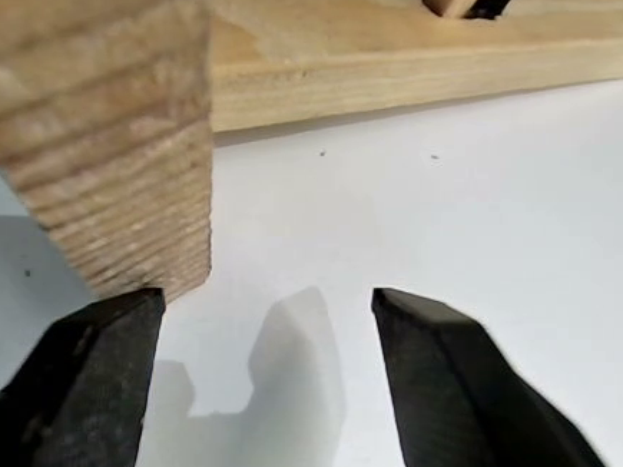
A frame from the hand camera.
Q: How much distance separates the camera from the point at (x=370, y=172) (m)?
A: Approximately 0.16 m.
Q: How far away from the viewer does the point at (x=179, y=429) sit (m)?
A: Close to 0.10 m.
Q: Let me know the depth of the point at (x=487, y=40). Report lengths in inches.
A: 6 in or so.
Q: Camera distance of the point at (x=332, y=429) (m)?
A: 0.11 m from the camera.
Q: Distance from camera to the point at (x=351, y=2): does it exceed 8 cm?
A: yes
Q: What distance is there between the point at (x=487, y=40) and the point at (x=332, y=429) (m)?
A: Roughly 0.14 m.
